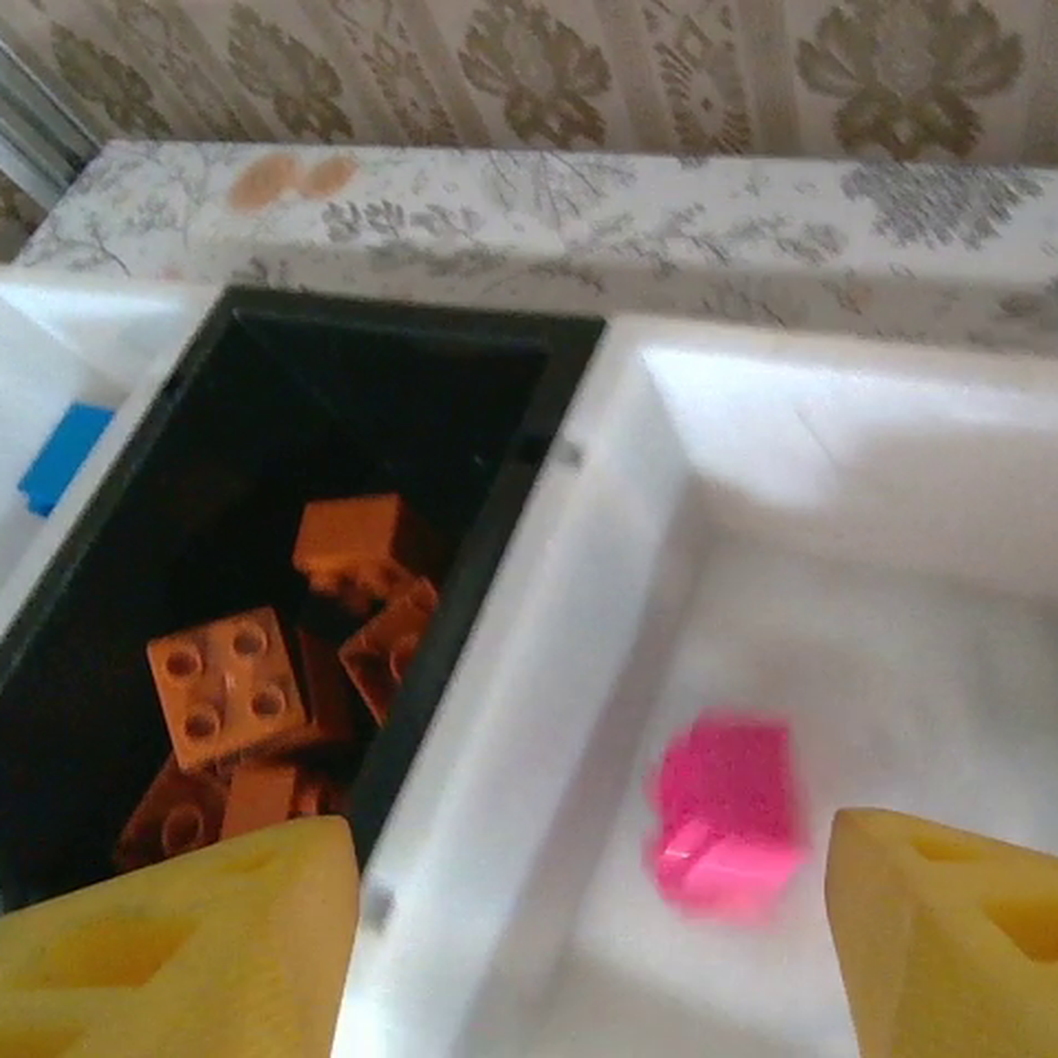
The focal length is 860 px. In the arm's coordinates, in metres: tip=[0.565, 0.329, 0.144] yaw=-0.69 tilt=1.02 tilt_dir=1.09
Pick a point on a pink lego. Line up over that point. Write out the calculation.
Pink lego: pixel (730, 847)
Where the gripper would land: (766, 951)
Offset right in the picture ~ 0.001 m
Offset up in the picture ~ 0.014 m
Picture right, in the arm's axes = (cos(yaw), sin(yaw)) = (cos(-0.69), sin(-0.69)) = (0.771, -0.637)
Picture up, in the arm's axes = (-sin(yaw), cos(yaw)) = (0.637, 0.771)
Move = offset right * picture right + offset up * picture up = 0.001 * (0.771, -0.637) + 0.014 * (0.637, 0.771) = (0.010, 0.010) m
Goal = tip + move = (0.565, 0.329) + (0.010, 0.010) = (0.575, 0.339) m
Distance to move = sqrt(0.010**2 + 0.010**2) = 0.014 m
Lined up before moving (within 0.02 m)? 0.014 < 0.02, so yes
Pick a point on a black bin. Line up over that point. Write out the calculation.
Black bin: pixel (303, 397)
Where the gripper would land: (766, 951)
Offset right in the picture ~ -0.110 m
Offset up in the picture ~ 0.149 m
Picture right, in the arm's axes = (cos(yaw), sin(yaw)) = (cos(-0.69), sin(-0.69)) = (0.771, -0.637)
Picture up, in the arm's axes = (-sin(yaw), cos(yaw)) = (0.637, 0.771)
Move = offset right * picture right + offset up * picture up = -0.110 * (0.771, -0.637) + 0.149 * (0.637, 0.771) = (0.010, 0.185) m
Goal = tip + move = (0.565, 0.329) + (0.010, 0.185) = (0.575, 0.514) m
Distance to move = sqrt(0.010**2 + 0.185**2) = 0.185 m
Lined up before moving (within 0.02 m)? 0.185 >= 0.02, so no
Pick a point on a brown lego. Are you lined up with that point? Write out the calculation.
Brown lego: pixel (378, 655)
Where the gripper would land: (766, 951)
Offset right in the picture ~ -0.090 m
Offset up in the picture ~ 0.073 m
Picture right, in the arm's axes = (cos(yaw), sin(yaw)) = (cos(-0.69), sin(-0.69)) = (0.771, -0.637)
Picture up, in the arm's axes = (-sin(yaw), cos(yaw)) = (0.637, 0.771)
Move = offset right * picture right + offset up * picture up = -0.090 * (0.771, -0.637) + 0.073 * (0.637, 0.771) = (-0.023, 0.114) m
Goal = tip + move = (0.565, 0.329) + (-0.023, 0.114) = (0.542, 0.443) m
Distance to move = sqrt((-0.023)**2 + 0.114**2) = 0.116 m
Lined up (within 0.02 m)? 0.116 >= 0.02, so no
